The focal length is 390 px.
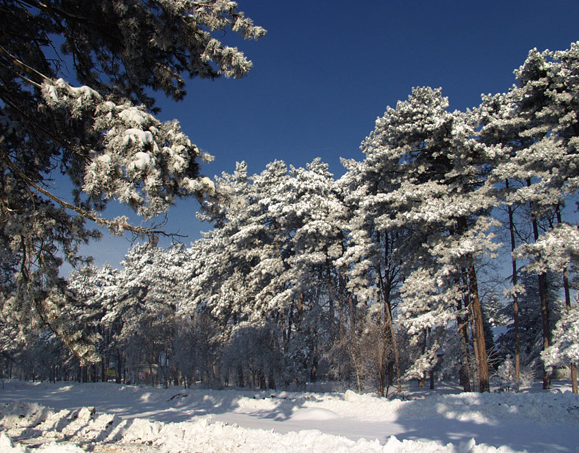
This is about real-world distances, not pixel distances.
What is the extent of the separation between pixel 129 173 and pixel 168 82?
3.35 meters

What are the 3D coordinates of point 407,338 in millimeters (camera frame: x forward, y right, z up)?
(22125, 6742, -6353)

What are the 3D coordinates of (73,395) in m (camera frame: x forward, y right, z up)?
(32.44, -18.03, -14.10)

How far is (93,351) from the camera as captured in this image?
812 centimetres

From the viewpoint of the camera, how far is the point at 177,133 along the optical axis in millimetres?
7352

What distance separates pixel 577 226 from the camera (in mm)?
14867

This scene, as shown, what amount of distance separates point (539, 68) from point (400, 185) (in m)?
8.09

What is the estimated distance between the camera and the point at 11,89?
27.2 ft

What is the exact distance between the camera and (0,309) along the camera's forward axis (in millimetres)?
8766

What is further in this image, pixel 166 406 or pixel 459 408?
pixel 166 406

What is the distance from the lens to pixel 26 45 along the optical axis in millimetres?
8078

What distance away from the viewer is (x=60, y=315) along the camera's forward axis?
807 cm

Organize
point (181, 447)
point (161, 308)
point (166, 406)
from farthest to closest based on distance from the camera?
1. point (161, 308)
2. point (166, 406)
3. point (181, 447)

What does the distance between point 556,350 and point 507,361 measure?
11.0 metres

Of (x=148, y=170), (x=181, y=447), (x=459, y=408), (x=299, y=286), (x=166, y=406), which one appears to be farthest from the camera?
(x=299, y=286)

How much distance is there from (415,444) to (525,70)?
16.7 m

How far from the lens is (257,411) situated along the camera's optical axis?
17.4 m

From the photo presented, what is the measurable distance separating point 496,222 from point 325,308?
40.1 feet

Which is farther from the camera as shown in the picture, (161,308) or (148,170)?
(161,308)

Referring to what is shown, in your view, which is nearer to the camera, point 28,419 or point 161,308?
point 28,419

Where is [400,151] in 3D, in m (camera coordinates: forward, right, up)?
(19.30, 5.54, 3.71)

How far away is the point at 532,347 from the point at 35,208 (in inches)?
1382

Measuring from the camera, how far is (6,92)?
805cm
